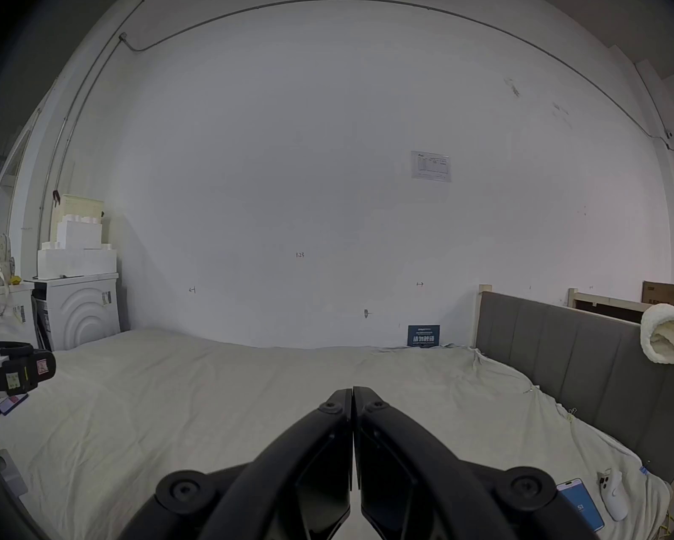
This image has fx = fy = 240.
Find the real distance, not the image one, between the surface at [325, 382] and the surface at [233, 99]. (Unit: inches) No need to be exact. 65 inches
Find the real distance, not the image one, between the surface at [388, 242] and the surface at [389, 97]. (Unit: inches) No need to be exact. 34 inches
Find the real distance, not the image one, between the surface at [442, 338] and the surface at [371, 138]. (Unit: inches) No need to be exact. 45 inches
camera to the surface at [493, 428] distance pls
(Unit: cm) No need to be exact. 43 centimeters
